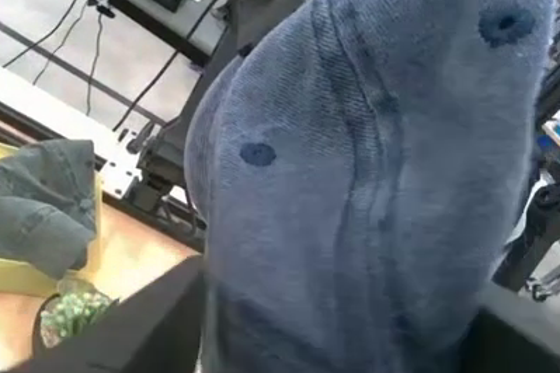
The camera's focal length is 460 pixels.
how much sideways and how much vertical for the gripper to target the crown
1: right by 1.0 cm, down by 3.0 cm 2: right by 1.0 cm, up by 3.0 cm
2
